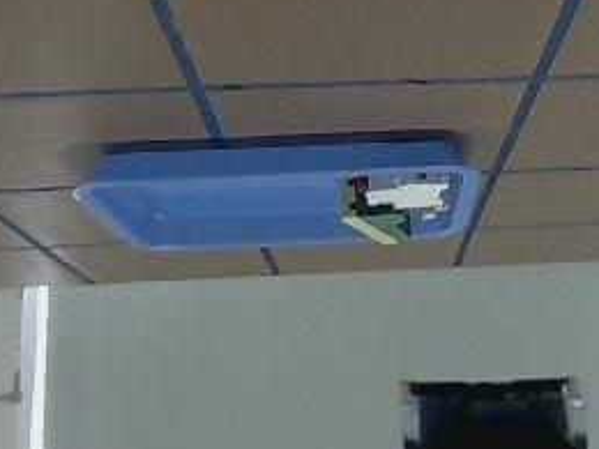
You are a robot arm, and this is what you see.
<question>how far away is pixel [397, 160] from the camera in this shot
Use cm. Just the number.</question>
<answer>85.7</answer>
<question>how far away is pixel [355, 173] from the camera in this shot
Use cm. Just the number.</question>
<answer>86.5</answer>
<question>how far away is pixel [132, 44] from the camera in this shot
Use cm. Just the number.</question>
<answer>67.2</answer>
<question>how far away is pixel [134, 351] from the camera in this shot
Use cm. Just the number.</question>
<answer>253.5</answer>
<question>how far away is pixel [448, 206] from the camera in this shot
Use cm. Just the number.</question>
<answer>95.9</answer>
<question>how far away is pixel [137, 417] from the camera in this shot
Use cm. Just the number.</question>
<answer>250.7</answer>
